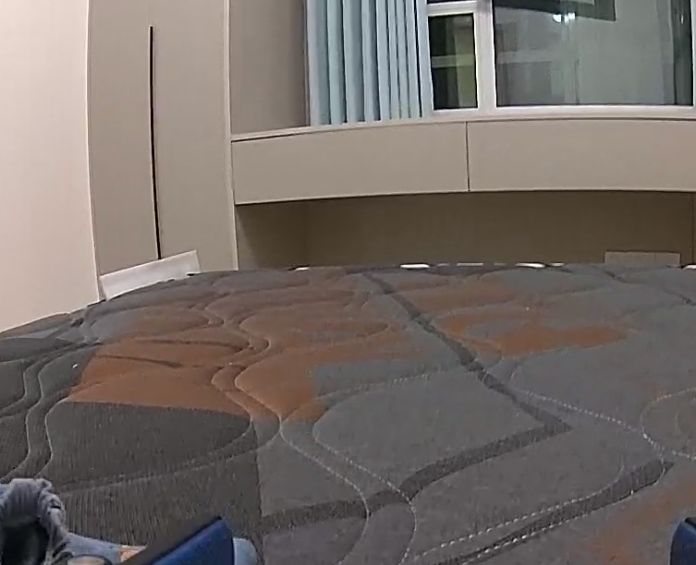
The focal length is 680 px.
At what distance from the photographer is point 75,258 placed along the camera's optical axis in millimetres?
2185

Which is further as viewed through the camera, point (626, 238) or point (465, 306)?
point (626, 238)

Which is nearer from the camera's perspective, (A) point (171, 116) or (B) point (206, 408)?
(B) point (206, 408)

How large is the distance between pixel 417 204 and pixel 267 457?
6.240ft

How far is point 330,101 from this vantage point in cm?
242.5

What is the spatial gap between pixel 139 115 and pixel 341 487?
202.4 cm

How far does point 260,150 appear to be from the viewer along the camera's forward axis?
2.021m

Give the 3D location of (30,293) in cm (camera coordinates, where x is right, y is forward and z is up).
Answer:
(-99.5, 198.7, -1.0)

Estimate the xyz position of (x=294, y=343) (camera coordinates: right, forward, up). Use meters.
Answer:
(-0.059, 0.748, -0.066)

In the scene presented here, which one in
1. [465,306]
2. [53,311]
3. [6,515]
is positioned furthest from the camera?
[53,311]

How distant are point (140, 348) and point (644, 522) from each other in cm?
61.4

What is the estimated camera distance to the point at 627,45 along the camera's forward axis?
2445 millimetres

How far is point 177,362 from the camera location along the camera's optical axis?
694 mm

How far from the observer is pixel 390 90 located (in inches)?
92.54

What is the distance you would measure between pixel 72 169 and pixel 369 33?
3.671 feet

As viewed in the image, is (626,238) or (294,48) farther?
(294,48)

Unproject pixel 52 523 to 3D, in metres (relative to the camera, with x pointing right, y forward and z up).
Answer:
(-0.095, 0.192, -0.072)

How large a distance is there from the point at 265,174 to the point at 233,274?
69.4cm

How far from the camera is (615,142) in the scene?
5.549 ft

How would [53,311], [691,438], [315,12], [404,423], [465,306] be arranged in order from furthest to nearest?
[315,12], [53,311], [465,306], [404,423], [691,438]

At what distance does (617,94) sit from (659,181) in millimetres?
924

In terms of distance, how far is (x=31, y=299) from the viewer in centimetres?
199.2

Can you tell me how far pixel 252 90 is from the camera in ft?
7.118
